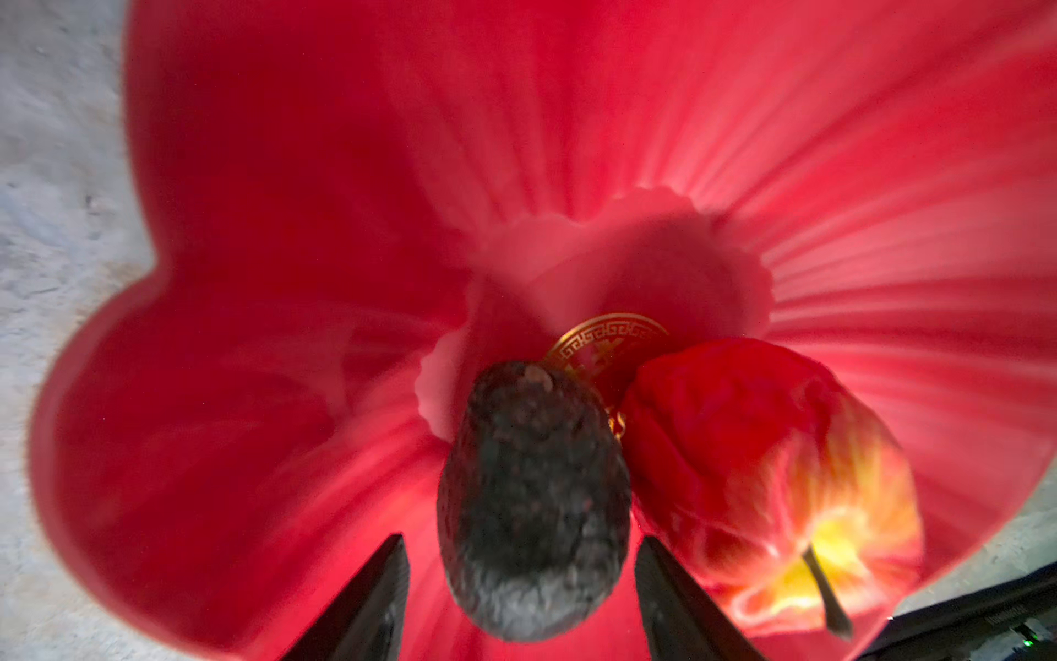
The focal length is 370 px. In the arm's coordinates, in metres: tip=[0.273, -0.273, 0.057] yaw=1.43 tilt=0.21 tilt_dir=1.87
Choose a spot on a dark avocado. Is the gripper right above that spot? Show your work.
Dark avocado: at (532, 503)
Where the gripper would land: (522, 546)
Gap right in the image: about 0.002 m
Gap up in the image: about 0.014 m
Image right, in the arm's axes = (cos(yaw), sin(yaw)) = (cos(1.43), sin(1.43)) = (0.140, 0.990)
Image up, in the arm's axes = (-sin(yaw), cos(yaw)) = (-0.990, 0.140)
Move = gap right * image right + gap up * image up = 0.002 * (0.140, 0.990) + 0.014 * (-0.990, 0.140) = (-0.014, 0.004) m
Target = tip + move = (0.273, -0.273) + (-0.014, 0.004) = (0.259, -0.269) m
Distance to move = sqrt((-0.014)^2 + 0.004^2) = 0.015 m
Lined up (within 0.02 m)? 0.015 < 0.02, so yes
